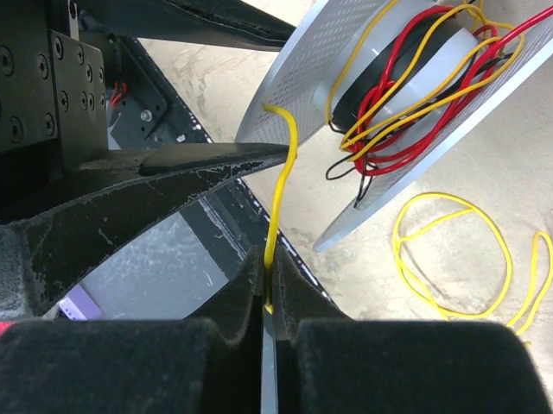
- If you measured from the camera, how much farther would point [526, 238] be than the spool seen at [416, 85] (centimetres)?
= 12.5
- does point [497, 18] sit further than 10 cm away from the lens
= yep
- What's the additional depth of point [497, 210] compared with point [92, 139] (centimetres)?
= 16.6
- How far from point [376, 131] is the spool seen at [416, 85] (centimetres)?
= 2.9
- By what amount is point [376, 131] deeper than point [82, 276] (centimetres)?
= 10.4
